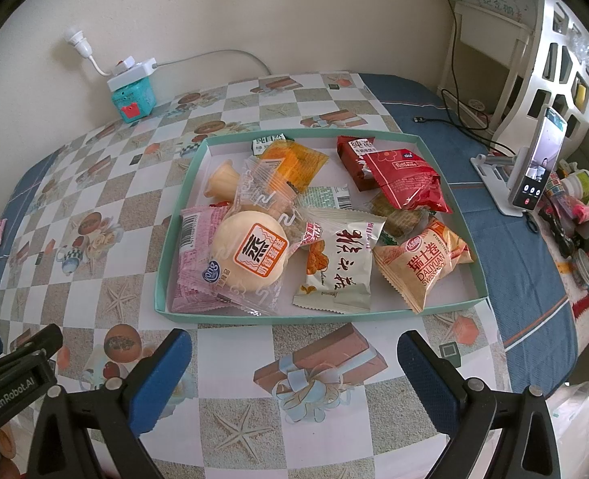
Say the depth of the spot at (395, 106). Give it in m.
Approx. 0.392 m
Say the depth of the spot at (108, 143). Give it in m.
Approx. 0.389 m
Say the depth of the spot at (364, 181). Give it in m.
Approx. 0.258 m
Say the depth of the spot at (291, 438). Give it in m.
Approx. 0.140 m
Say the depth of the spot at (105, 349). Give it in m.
Approx. 0.179 m
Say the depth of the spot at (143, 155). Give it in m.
Approx. 0.339 m
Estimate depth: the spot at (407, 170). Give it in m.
Approx. 0.201 m
